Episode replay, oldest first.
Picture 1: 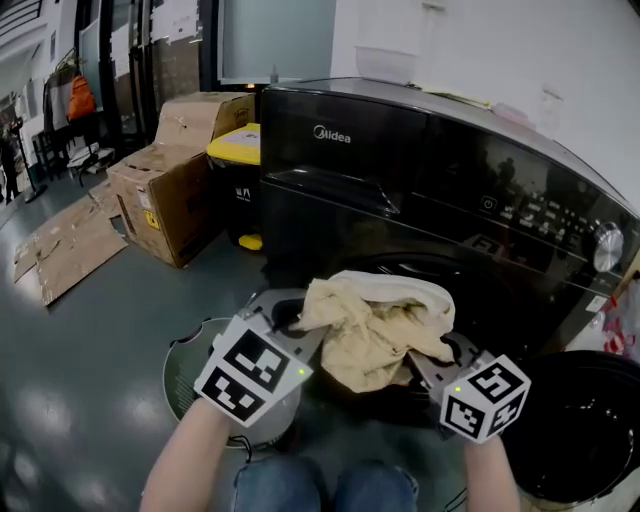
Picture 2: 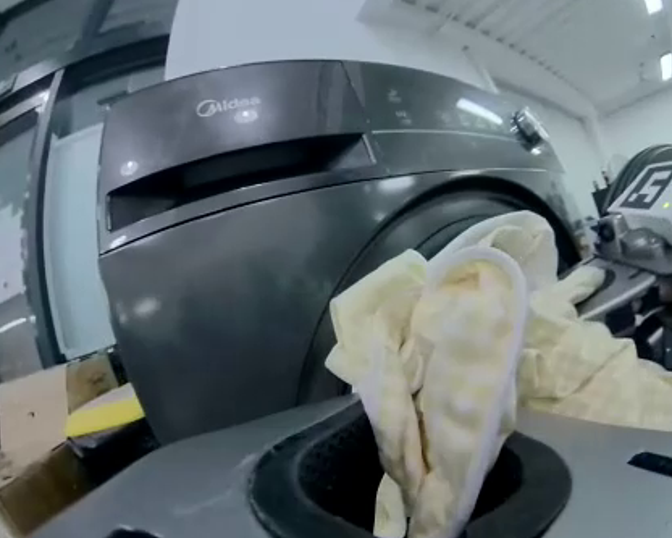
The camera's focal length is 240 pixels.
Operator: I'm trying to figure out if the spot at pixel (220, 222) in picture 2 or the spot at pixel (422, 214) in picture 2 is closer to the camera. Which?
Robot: The spot at pixel (220, 222) in picture 2
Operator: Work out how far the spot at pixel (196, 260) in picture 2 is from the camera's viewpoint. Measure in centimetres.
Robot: 14.1 centimeters
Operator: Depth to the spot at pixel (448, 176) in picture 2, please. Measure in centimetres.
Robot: 18.5 centimeters
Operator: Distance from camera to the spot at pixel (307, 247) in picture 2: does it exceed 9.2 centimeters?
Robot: Yes
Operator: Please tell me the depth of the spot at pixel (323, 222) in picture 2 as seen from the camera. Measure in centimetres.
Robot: 15.7 centimeters
